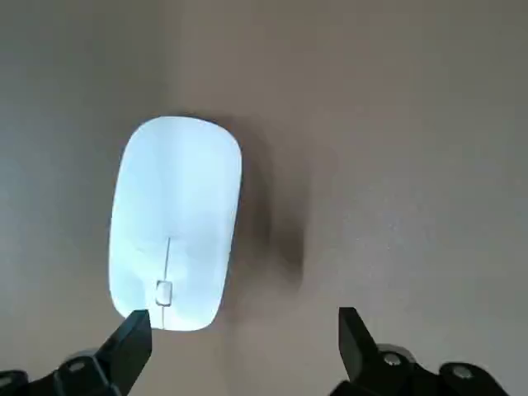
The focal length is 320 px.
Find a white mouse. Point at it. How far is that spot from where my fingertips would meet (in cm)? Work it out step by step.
Where the fingertips would meet: pixel (247, 311), depth ≈ 15.6 cm
White mouse: pixel (175, 223), depth ≈ 15.1 cm
Forward = object depth − fingertip depth = 15.1 − 15.6 = -0.5 cm
Right of the fingertips ≈ -3.4 cm
Down from the fingertips ≈ -4.3 cm
Distance = √(forward² + right² + down²) = √((-0.5)² + (-3.4)² + (-4.3)²) = 5.5 cm
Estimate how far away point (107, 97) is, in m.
0.16
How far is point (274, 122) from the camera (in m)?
0.16
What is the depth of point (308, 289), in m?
0.18
